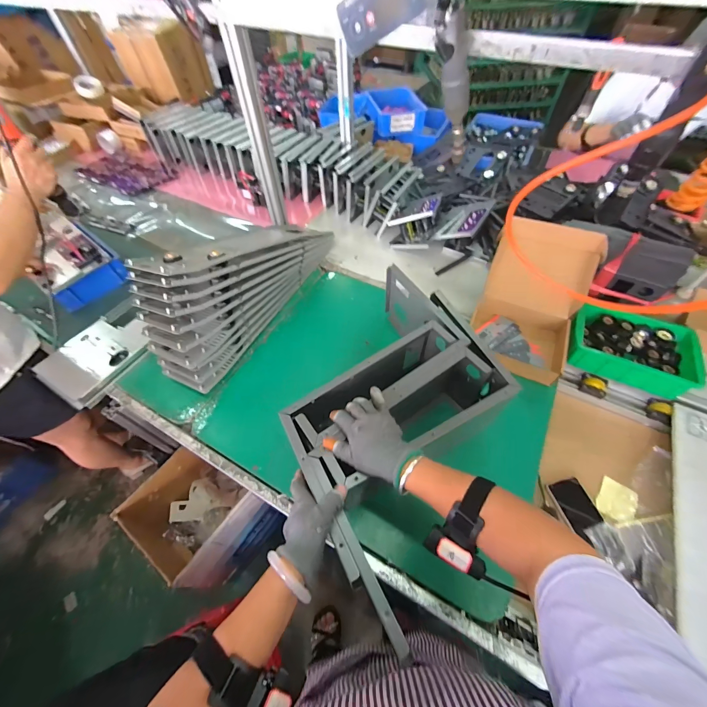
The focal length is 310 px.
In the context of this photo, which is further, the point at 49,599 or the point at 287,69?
the point at 287,69

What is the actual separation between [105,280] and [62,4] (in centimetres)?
151.3

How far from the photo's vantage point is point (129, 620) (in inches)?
40.69

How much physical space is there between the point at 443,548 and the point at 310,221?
1135 mm

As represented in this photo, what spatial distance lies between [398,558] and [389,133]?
4.905ft

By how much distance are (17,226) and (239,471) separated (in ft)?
2.20

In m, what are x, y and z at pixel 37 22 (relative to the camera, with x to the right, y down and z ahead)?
(-1.618, -1.696, 1.599)

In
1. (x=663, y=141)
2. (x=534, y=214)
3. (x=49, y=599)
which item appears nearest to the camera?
(x=663, y=141)

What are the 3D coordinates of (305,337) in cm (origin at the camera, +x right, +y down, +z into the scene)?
(-12.9, -4.4, 84.6)

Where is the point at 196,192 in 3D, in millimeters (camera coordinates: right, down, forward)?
(-718, -735, 1426)

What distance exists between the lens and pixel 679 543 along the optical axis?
637 millimetres

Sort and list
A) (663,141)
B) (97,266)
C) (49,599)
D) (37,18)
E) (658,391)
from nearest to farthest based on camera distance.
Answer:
(663,141) < (658,391) < (97,266) < (49,599) < (37,18)

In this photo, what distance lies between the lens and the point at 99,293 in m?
0.93

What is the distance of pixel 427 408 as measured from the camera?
71.1 cm

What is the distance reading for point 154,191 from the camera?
1338 millimetres

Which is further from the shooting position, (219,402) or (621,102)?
(621,102)

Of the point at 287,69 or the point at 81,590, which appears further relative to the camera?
the point at 287,69

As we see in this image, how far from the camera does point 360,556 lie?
39.7cm

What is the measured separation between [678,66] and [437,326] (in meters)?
0.45

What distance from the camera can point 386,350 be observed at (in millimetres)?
581

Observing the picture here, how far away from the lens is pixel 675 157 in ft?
4.39

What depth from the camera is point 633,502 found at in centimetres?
65.5

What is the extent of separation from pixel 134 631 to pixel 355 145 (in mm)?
1834
